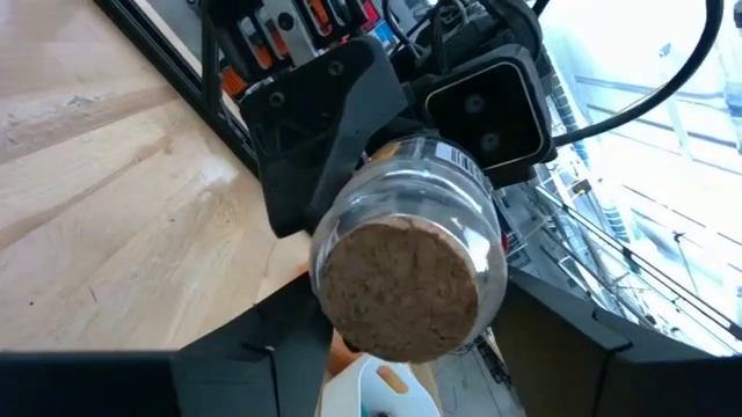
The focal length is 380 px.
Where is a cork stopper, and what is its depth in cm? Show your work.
Pixel: (398, 287)
Edges: (366, 225), (433, 358)
Size in pixels = √((433 − 366)² + (358 − 225)²) = 149 px
Actual size ≈ 3.1 cm
Depth = focal length × actual size ÷ size in pixels = 380 × 3.1 ÷ 149 = 7.9 cm
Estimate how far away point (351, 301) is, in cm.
7.7
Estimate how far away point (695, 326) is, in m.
3.92
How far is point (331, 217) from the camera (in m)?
0.08
